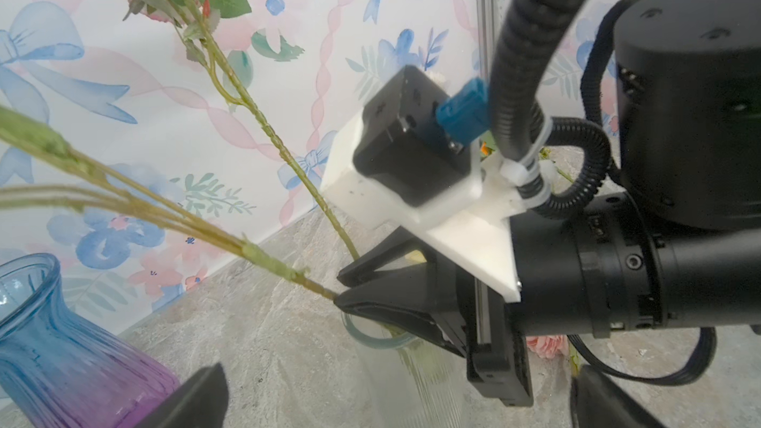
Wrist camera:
- In 3D, how far are the fingertips from the vase near (82,383)? Use a full sentence.
- The vase near (82,383) is located 40.8 centimeters from the end effector's fingertips.
